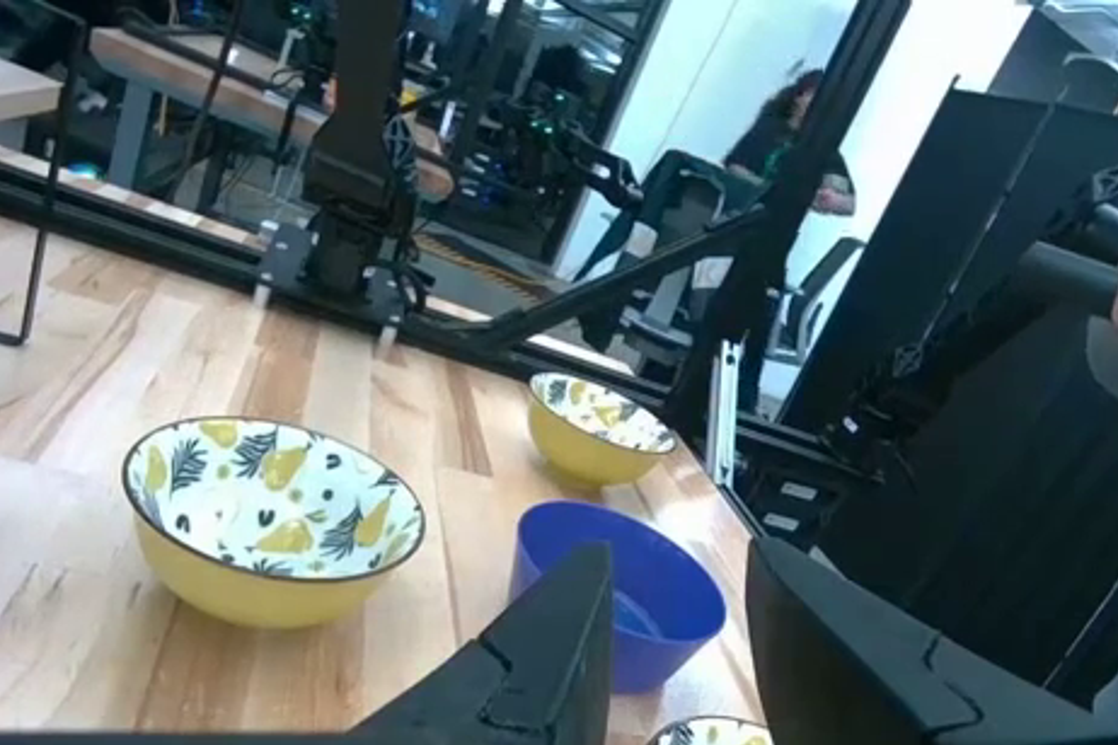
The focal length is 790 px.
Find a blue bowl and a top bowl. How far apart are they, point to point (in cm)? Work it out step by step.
Blue bowl: at (671, 613), depth: about 46.1 cm
Top bowl: at (586, 436), depth: about 56.3 cm
Gap across the image: about 11.7 cm
Depth gap = 56.3 - 46.1 = 10.2 cm
Total distance = sqrt(gap across the image^2 + depth gap^2) = sqrt(11.7^2 + 10.2^2) = 15.5 cm
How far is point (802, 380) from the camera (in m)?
3.328
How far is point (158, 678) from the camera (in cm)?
29.5
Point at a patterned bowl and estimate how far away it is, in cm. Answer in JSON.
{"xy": [279, 518], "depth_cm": 38.5}
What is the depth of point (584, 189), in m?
2.322
